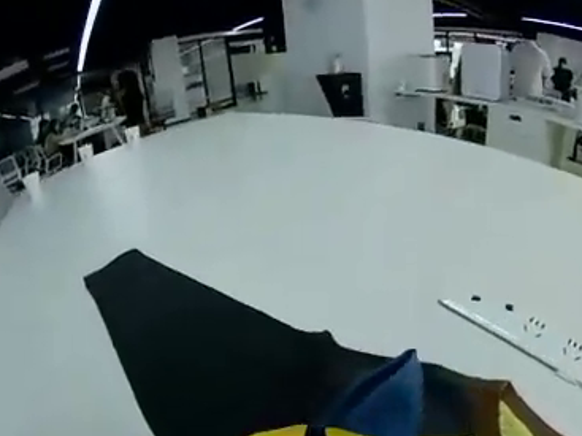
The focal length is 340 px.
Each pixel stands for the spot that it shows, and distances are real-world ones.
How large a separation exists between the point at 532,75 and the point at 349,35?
199.2cm

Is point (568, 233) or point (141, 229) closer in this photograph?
point (568, 233)

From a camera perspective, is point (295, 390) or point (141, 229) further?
point (141, 229)

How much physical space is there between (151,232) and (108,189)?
1.285 ft

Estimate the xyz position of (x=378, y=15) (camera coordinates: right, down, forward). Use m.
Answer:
(0.664, -1.684, 2.295)

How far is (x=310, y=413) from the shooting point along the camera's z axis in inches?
7.37

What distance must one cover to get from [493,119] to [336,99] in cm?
113.0

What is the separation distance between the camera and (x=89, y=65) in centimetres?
485.0

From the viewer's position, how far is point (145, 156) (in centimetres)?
108.3

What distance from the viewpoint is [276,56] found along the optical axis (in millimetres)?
3227

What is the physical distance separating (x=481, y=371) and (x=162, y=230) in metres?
0.45

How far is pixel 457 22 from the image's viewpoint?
5.13 meters

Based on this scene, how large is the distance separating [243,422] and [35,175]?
1.29m

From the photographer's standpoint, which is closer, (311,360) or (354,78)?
(311,360)

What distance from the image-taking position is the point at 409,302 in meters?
0.28

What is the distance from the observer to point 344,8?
7.717 feet

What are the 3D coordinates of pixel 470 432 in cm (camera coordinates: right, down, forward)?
(11.1, 12.8, 15.3)

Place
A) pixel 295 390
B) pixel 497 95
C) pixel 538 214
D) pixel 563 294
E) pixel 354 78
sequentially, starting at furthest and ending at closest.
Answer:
pixel 354 78, pixel 497 95, pixel 538 214, pixel 563 294, pixel 295 390

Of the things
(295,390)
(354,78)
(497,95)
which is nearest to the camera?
(295,390)

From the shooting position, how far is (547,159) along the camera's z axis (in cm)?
171.7

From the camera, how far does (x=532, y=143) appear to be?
1634mm

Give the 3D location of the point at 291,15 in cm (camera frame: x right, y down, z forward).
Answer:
(-2.7, -199.2, 282.3)

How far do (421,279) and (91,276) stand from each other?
405 mm
